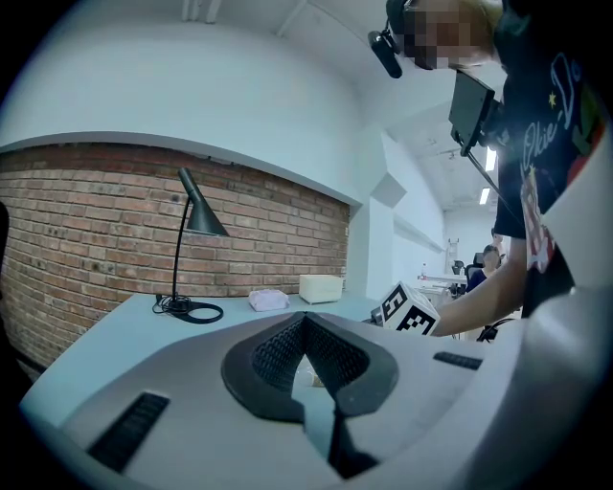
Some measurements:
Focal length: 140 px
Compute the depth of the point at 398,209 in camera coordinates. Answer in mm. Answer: 1414 mm
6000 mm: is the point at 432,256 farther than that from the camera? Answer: nope
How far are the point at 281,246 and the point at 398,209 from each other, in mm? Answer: 1382 mm
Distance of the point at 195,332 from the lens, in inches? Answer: 12 in
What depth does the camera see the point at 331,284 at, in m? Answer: 0.70 m
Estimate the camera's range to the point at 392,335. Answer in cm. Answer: 6 cm
